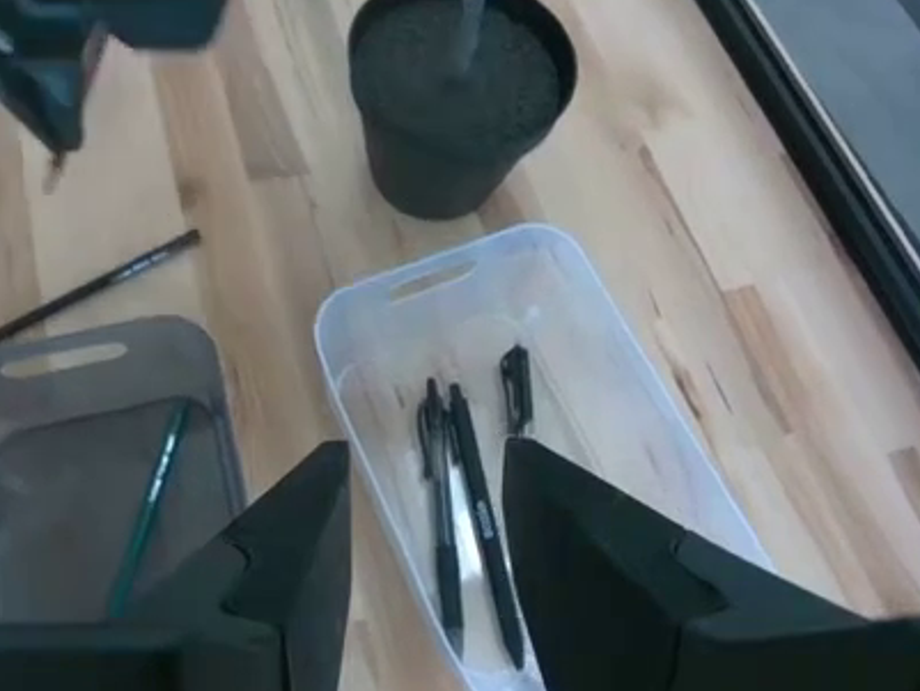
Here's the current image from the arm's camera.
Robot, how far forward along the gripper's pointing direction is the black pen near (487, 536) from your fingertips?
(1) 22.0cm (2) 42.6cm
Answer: (1) 22.0cm
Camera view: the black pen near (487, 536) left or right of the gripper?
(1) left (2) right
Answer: (2) right
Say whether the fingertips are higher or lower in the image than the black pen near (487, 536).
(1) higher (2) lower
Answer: (1) higher
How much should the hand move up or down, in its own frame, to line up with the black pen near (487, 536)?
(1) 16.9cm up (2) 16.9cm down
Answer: (2) 16.9cm down
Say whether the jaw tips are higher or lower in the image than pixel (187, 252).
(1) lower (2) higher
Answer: (1) lower
